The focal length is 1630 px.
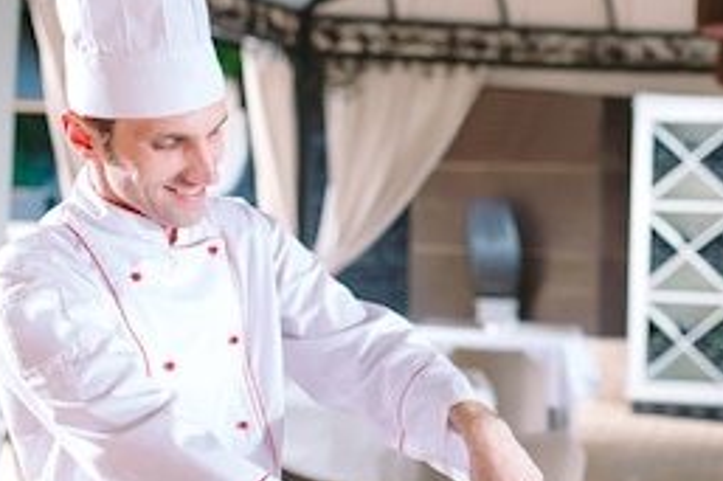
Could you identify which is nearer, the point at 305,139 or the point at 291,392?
the point at 291,392

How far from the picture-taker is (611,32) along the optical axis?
11.0m

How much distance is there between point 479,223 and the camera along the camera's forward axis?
12.4 meters

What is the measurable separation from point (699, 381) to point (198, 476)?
33.0 feet

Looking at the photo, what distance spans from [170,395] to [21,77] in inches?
407

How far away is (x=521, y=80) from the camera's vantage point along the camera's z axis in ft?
35.9

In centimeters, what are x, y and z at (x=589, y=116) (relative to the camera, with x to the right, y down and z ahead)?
(172, -94, 1236)

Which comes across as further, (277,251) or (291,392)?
(291,392)

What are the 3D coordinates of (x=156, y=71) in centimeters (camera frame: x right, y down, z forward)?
(-26, -22, 218)

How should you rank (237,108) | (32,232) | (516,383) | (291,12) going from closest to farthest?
(32,232), (516,383), (291,12), (237,108)

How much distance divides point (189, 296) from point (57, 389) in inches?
12.5

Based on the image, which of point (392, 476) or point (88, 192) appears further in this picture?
point (392, 476)

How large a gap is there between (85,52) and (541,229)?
10381mm

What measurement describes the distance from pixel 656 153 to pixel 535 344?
11.8 feet

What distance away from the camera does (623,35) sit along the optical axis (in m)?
10.9

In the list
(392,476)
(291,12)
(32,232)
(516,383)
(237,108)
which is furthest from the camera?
(237,108)

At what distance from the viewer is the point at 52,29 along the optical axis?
734 cm

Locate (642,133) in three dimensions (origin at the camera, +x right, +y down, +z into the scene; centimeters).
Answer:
(201, -77, 1160)

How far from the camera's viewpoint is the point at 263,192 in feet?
33.6

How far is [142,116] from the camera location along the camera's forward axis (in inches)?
85.5

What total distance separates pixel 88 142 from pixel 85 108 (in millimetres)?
73

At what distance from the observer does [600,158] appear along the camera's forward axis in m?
12.3

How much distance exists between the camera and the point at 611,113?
1225cm
